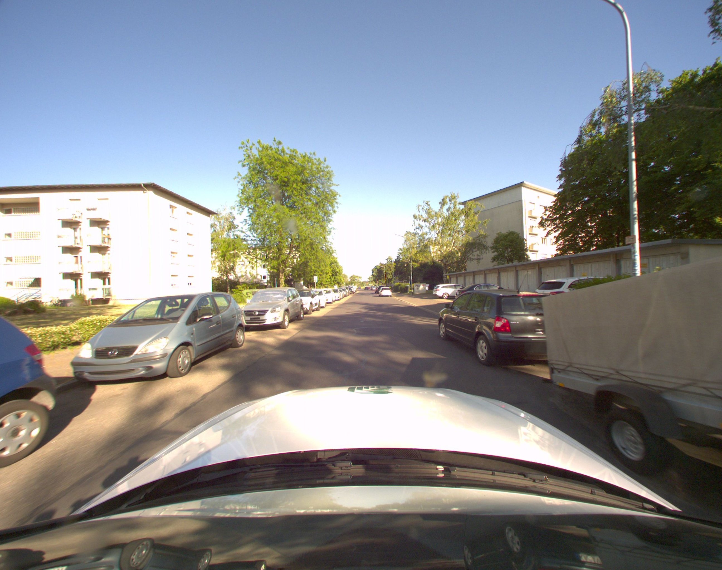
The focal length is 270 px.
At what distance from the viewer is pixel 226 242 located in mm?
39131

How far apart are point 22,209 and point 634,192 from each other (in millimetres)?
52379

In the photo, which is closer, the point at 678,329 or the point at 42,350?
the point at 678,329

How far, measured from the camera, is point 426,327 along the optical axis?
969 cm

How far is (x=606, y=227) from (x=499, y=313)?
26451 mm

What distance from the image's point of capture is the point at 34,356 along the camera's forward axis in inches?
111

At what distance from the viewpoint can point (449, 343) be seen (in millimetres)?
7068

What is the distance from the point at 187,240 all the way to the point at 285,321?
32651 mm

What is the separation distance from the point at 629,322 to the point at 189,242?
42295 mm

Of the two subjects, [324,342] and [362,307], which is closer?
[324,342]

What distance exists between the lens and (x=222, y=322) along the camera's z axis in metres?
6.69

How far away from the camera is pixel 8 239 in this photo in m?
30.9

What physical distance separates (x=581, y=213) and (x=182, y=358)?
104 ft

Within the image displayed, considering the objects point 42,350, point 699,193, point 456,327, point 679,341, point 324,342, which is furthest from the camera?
point 699,193

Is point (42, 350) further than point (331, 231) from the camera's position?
No

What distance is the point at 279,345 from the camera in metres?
7.30

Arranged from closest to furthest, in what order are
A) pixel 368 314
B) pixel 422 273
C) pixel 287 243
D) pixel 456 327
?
pixel 456 327, pixel 368 314, pixel 287 243, pixel 422 273

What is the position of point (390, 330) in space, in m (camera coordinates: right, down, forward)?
(0.81, 1.57, 9.14)

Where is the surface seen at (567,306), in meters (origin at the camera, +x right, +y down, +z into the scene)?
(2.39, 0.28, 3.21)

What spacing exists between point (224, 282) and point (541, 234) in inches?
2192

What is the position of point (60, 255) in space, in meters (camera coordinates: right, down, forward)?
(-32.90, -3.01, 29.07)

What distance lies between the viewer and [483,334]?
5.35 m

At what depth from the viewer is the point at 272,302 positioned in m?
10.4
